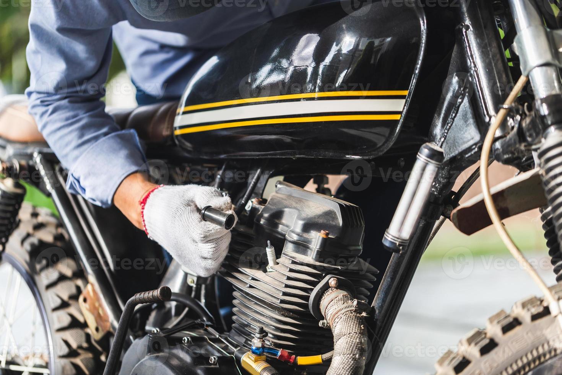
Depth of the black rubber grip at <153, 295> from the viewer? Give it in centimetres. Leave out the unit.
100
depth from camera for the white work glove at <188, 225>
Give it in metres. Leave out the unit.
1.01
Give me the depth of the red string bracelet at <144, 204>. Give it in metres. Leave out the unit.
1.06
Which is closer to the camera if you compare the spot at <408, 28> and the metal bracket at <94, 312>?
spot at <408, 28>
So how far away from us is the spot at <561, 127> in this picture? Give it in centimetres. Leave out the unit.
75
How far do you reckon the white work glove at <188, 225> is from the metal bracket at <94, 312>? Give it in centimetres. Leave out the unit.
36
